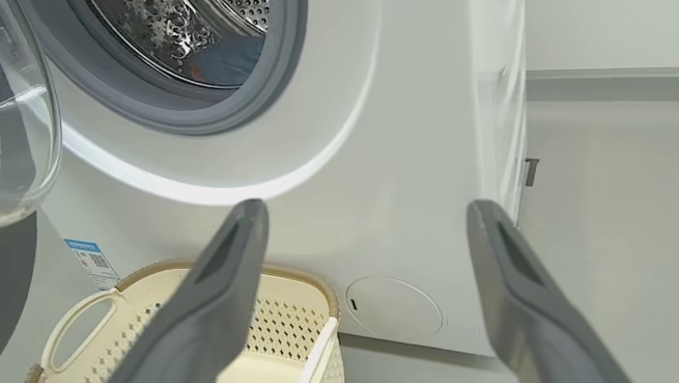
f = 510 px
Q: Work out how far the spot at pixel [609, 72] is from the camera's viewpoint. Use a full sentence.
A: Measured from the camera, the spot at pixel [609, 72] is 0.93 m away.
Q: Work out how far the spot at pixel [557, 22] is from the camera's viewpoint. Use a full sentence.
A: Measured from the camera, the spot at pixel [557, 22] is 0.91 m away.
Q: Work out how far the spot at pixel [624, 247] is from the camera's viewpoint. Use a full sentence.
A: Measured from the camera, the spot at pixel [624, 247] is 0.66 m away.
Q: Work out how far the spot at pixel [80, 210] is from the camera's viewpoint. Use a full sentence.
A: Measured from the camera, the spot at pixel [80, 210] is 0.61 m away.
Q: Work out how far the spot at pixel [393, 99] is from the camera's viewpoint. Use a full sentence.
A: Measured from the camera, the spot at pixel [393, 99] is 0.39 m away.
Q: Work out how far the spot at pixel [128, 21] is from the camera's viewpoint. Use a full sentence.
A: Measured from the camera, the spot at pixel [128, 21] is 0.64 m away.
